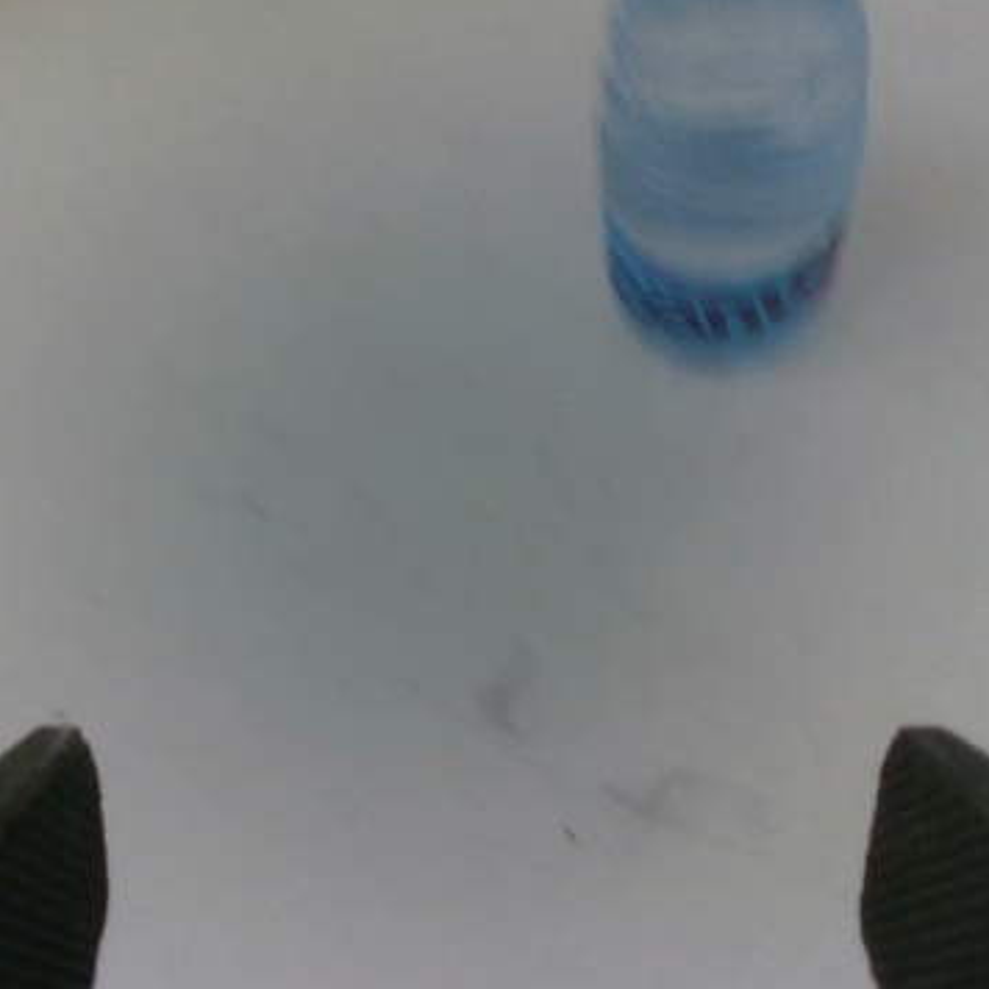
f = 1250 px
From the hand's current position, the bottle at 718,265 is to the right.
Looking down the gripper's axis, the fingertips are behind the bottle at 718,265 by 20.9 cm.
